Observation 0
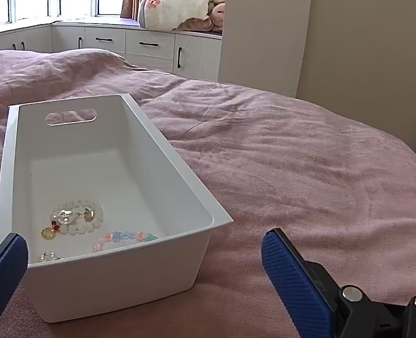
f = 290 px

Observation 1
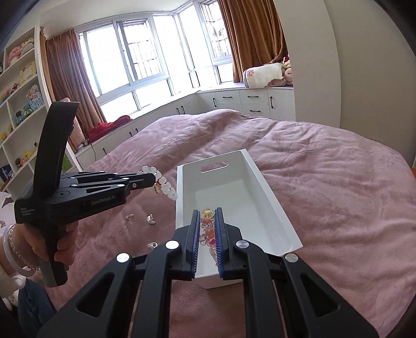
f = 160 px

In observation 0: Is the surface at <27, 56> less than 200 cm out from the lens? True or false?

true

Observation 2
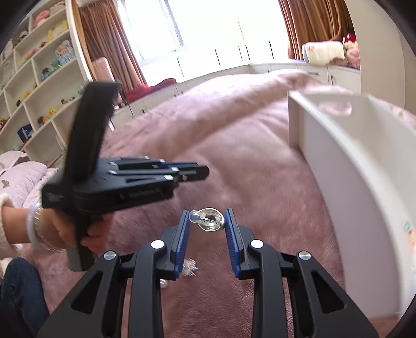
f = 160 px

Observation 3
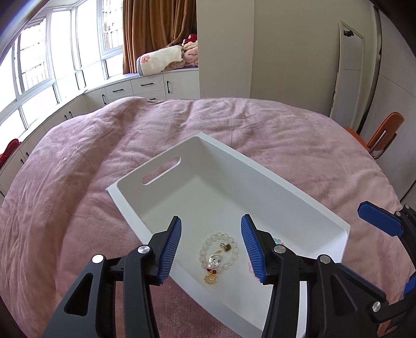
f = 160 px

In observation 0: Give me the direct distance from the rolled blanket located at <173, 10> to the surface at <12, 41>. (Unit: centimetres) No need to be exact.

116

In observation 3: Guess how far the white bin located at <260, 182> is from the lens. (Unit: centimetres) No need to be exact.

22

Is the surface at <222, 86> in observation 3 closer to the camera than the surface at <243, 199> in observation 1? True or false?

false

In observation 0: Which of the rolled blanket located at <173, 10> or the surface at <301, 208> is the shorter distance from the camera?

surface at <301, 208>

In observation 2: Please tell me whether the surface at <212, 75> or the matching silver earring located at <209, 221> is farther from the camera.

surface at <212, 75>

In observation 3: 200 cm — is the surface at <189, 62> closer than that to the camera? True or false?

true

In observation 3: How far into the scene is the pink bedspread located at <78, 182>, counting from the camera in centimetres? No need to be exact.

28

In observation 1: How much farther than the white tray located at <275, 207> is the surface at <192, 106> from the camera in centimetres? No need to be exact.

188

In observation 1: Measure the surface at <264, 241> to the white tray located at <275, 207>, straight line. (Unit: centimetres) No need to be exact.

10

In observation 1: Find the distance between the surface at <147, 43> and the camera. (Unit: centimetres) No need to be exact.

186

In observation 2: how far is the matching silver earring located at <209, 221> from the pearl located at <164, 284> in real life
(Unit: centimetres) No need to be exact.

10

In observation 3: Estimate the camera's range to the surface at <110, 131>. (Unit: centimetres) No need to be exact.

42

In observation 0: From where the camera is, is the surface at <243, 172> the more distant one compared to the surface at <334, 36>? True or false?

false

